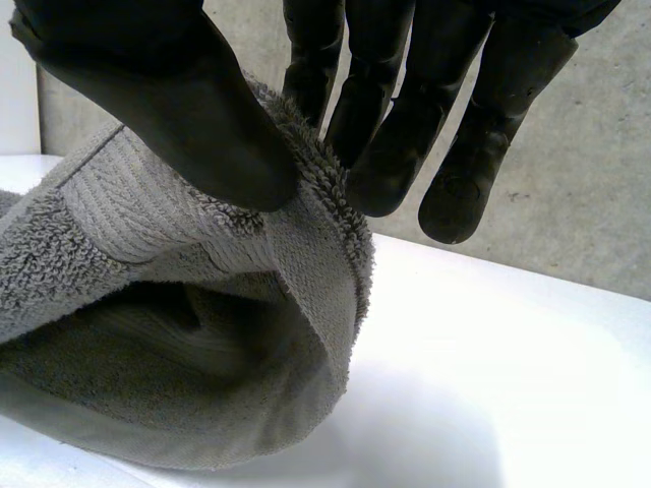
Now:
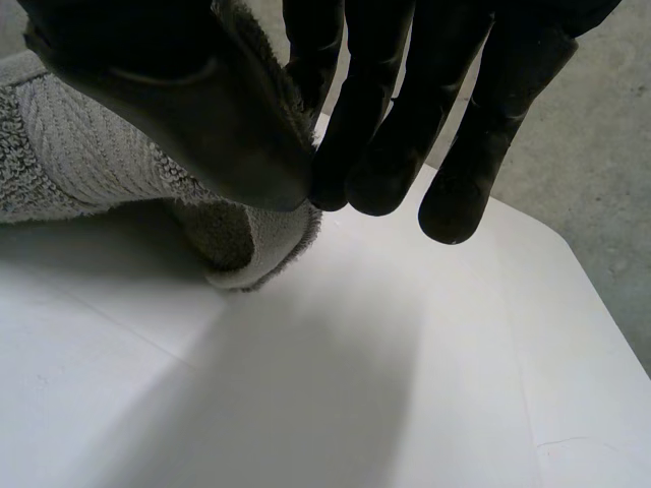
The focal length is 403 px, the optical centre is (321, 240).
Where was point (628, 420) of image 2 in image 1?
out of view
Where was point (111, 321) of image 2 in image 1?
out of view
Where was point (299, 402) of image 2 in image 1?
out of view
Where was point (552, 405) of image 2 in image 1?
out of view
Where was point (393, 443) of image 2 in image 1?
out of view
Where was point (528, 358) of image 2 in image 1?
out of view
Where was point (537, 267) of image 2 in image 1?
out of view
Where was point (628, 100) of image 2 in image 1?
out of view
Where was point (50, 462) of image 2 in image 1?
out of view
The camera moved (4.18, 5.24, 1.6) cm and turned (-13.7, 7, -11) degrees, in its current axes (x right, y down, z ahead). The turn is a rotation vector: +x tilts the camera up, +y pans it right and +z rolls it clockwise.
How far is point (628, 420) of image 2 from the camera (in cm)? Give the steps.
Match in image 1: out of view, so can't triangulate
Depth ≈ 26.2 cm
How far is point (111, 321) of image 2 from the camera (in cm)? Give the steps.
Match in image 1: out of view, so can't triangulate
Depth ≈ 16.1 cm
